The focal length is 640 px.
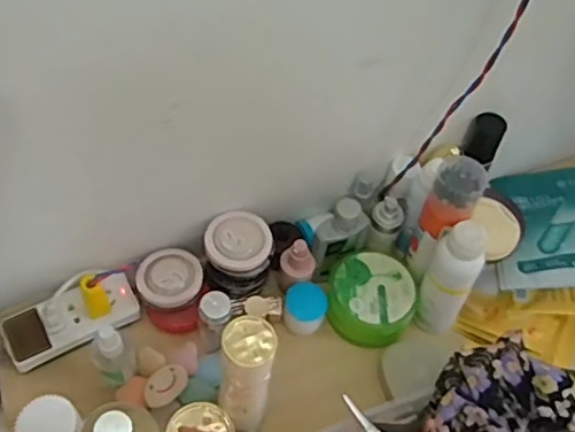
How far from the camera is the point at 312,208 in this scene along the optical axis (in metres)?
0.772

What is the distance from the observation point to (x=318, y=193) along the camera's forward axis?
0.757 metres

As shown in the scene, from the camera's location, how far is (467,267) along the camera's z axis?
0.652 metres

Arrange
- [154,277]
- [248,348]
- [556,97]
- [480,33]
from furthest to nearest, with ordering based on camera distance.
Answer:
1. [556,97]
2. [154,277]
3. [480,33]
4. [248,348]

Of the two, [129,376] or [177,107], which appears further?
[129,376]

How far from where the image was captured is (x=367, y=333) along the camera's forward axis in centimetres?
71.2

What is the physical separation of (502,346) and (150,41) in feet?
1.417

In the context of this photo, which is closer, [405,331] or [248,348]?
[248,348]

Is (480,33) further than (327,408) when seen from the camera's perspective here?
No

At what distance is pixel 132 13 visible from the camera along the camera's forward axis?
505 millimetres

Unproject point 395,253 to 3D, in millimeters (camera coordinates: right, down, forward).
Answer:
(130, 45, 781)

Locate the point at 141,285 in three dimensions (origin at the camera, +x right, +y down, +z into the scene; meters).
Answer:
(-0.160, 0.076, 0.698)

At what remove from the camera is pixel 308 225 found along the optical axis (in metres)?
0.777

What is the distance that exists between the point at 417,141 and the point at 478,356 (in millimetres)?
245

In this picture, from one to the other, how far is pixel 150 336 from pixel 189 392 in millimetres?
83

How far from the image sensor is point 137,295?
0.710 metres

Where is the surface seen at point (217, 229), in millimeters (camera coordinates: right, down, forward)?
(-76, 14, 693)

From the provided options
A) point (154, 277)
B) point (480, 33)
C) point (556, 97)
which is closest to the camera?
point (480, 33)

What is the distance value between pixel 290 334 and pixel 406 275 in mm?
148

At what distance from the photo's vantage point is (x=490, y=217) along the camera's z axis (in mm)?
733

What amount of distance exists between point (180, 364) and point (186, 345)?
0.076 ft

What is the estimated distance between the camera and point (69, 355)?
2.242ft

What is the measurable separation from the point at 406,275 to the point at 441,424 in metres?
0.190
